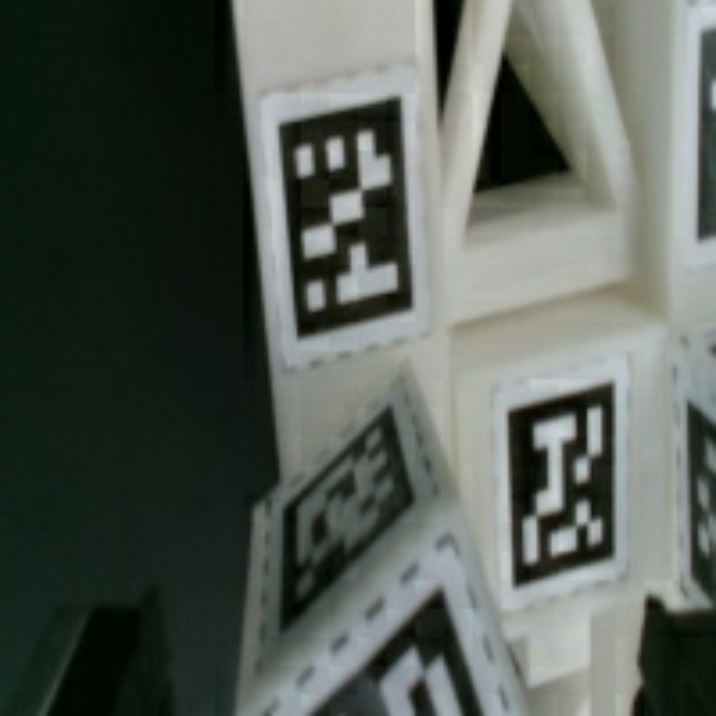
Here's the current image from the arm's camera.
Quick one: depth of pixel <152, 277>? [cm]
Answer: I'd say 18.7 cm.
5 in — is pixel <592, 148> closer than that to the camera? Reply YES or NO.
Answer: YES.
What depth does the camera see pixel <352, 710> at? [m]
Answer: The depth is 0.069 m.
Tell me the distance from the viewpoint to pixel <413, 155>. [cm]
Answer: Pixel <413, 155> sits about 9.3 cm away.
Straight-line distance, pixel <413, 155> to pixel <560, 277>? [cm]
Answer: About 3.6 cm, straight-line.
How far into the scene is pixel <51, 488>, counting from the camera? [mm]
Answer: About 195 mm.
